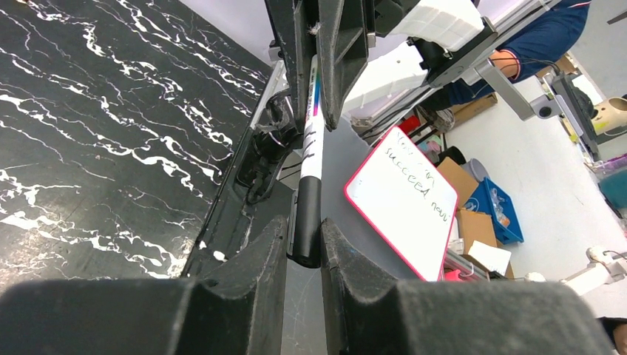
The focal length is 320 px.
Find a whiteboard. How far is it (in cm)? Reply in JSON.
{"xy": [399, 192], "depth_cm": 81.2}
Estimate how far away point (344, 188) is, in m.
0.692
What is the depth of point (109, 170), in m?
0.419
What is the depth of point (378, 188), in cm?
76.4
